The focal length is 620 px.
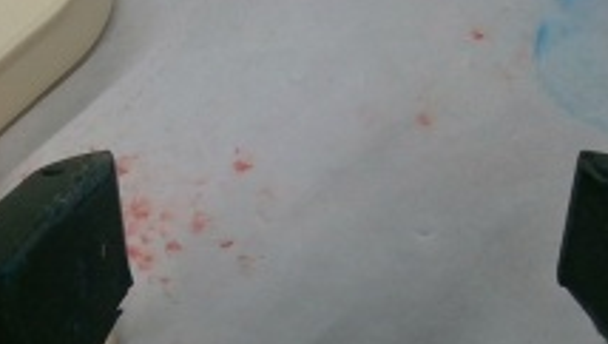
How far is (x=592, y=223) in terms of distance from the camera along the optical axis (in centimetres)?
9.3

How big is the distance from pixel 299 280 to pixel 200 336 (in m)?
0.025

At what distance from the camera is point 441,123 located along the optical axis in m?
0.151

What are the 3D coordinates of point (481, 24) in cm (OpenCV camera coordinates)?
(4.6, -3.8, 16.4)

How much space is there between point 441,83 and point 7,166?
0.117 metres

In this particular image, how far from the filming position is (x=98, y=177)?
9.8 centimetres

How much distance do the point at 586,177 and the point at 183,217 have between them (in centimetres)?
9.2

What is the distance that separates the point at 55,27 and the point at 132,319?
0.083 meters

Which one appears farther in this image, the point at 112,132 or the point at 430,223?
the point at 112,132

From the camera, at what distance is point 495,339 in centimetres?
12.2

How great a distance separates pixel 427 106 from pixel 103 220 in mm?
87

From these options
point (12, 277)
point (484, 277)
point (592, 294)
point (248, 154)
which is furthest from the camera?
point (248, 154)

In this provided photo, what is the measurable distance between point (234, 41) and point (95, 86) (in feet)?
0.136

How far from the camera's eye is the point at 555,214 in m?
0.133

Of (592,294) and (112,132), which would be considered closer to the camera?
(592,294)

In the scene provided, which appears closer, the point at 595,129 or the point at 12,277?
the point at 12,277

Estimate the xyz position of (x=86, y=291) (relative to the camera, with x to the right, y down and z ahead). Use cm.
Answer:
(-3.2, 1.8, 9.1)

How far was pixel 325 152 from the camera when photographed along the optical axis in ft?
0.500

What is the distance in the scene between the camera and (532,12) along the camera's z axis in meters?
0.163

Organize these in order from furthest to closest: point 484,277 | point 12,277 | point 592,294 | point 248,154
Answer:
point 248,154, point 484,277, point 592,294, point 12,277

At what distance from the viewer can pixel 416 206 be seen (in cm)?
14.0

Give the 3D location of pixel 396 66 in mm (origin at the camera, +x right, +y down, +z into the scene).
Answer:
(24, -27, 162)

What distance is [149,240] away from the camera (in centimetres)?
14.8
